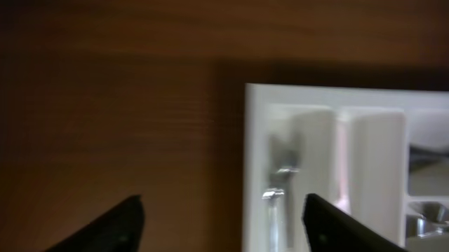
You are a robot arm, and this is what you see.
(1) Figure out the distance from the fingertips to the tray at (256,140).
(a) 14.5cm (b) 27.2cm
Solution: (a)
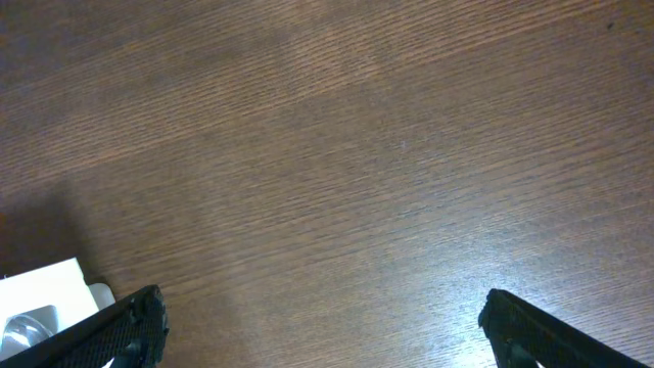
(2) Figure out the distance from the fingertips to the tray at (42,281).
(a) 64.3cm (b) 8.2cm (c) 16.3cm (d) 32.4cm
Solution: (c)
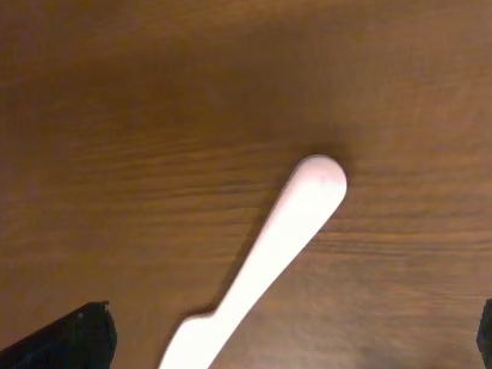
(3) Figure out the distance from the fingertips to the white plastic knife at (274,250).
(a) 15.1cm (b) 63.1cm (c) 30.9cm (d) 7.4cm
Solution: (d)
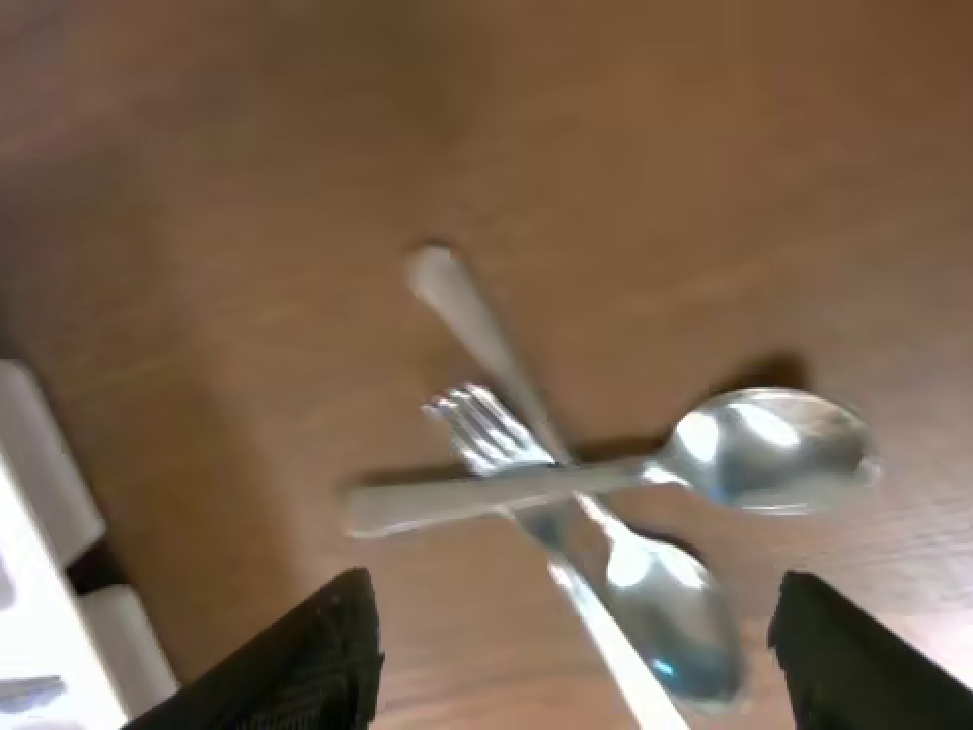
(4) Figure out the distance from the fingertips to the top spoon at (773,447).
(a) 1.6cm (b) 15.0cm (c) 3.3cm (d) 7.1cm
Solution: (b)
